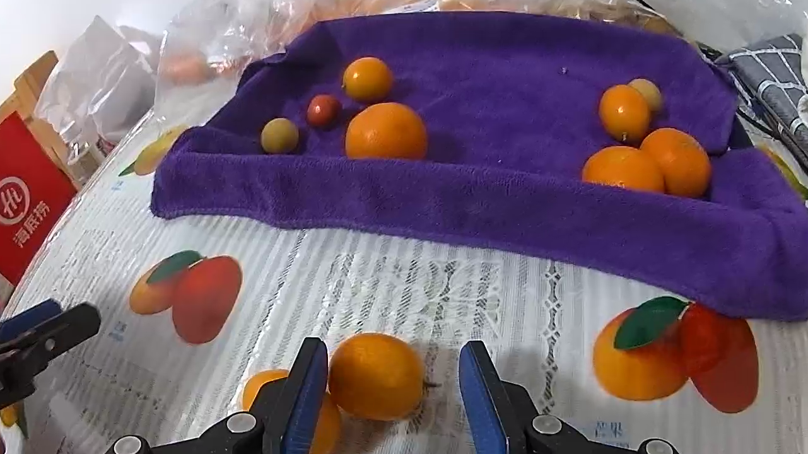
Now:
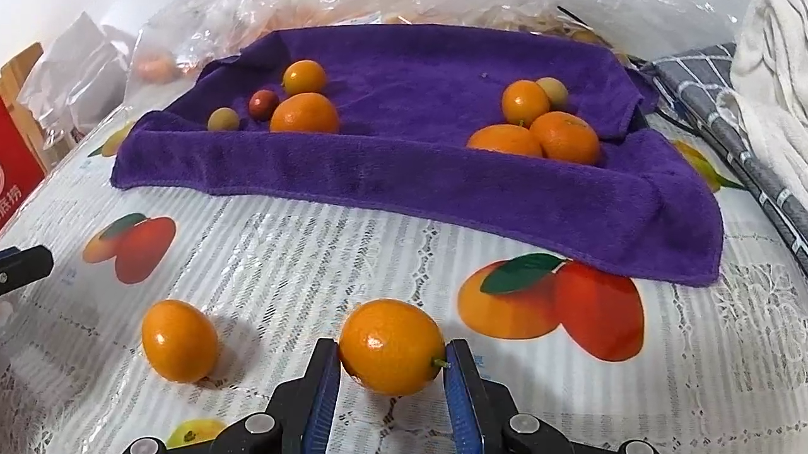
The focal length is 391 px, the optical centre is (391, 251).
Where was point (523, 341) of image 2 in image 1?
[656, 401]
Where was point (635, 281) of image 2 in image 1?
[749, 322]
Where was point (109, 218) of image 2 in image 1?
[155, 256]
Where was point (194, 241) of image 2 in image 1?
[269, 289]
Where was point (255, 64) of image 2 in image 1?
[302, 61]
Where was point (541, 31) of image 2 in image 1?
[612, 18]
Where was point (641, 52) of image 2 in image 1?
[709, 38]
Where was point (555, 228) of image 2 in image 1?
[679, 269]
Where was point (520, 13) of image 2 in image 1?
[592, 0]
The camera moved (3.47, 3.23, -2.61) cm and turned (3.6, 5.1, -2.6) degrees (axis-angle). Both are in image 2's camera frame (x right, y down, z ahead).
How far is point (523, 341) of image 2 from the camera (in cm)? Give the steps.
In image 1: (656, 401)
Lens distortion: too large to triangulate
Depth ~ 14.4 cm
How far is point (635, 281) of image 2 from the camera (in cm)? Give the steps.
In image 1: (749, 322)
Lens distortion: too large to triangulate
Depth ~ 15.4 cm
